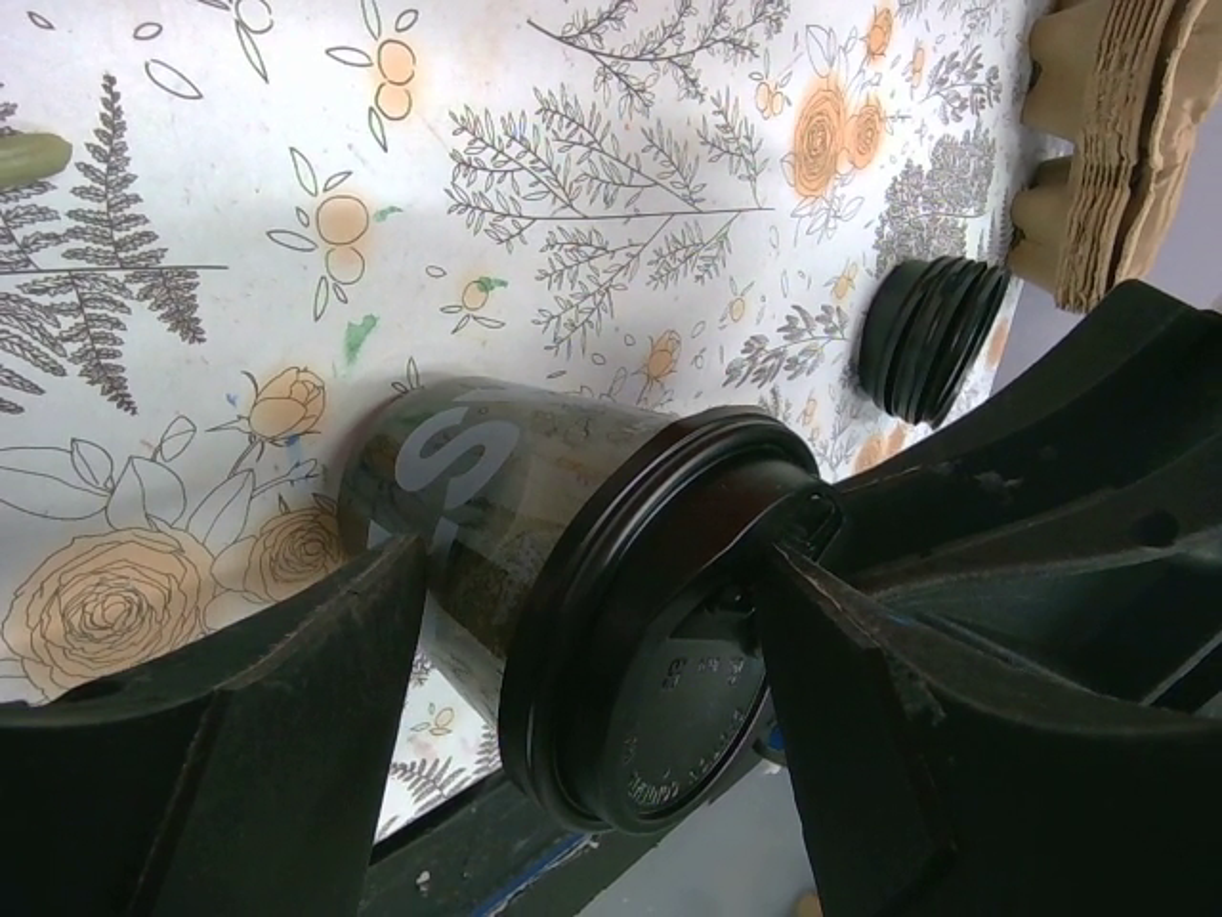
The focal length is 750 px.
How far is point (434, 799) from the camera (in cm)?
26.1
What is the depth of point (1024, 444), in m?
0.179
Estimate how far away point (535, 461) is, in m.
0.149
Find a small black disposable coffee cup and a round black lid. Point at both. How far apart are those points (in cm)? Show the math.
Small black disposable coffee cup: at (600, 530), depth ≈ 12.5 cm
Round black lid: at (634, 692), depth ≈ 12.7 cm
Difference across the image ≈ 2.8 cm
Depth difference = 12.7 - 12.5 = 0.2 cm
Straight-line distance = √(difference across the image² + depth difference²) = √(2.8² + 0.2²) = 2.8 cm
